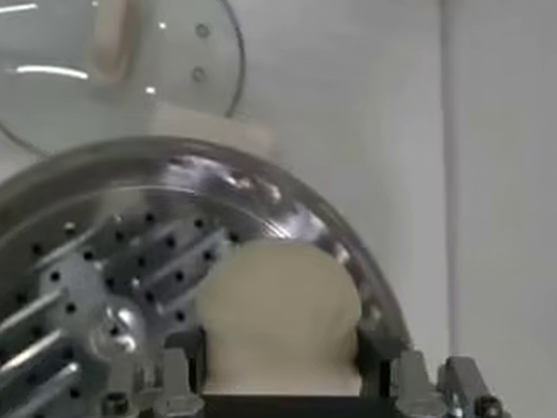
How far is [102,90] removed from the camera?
56.2 centimetres

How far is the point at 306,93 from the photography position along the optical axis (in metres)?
0.634

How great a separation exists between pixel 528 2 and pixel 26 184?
1.723ft

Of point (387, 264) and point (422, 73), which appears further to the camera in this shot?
point (422, 73)

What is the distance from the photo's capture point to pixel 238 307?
218 mm

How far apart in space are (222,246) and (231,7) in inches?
13.46

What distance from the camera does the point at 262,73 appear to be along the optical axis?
0.623m

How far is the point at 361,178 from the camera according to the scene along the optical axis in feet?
2.055

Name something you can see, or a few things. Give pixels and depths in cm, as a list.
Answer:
- held bun [281,317]: 21.6 cm

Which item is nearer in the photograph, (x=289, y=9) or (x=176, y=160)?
(x=176, y=160)

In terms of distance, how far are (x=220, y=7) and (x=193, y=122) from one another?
0.308m

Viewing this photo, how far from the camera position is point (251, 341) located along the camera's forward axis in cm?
21.1

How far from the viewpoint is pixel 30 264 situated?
357 millimetres

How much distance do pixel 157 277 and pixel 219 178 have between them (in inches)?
3.16

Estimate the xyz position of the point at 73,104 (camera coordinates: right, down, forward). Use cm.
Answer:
(-20.4, -10.4, 54.9)

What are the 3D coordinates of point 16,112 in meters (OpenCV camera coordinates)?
(-0.253, -0.093, 0.531)

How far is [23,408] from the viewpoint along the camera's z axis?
33.1 cm

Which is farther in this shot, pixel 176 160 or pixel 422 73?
pixel 422 73
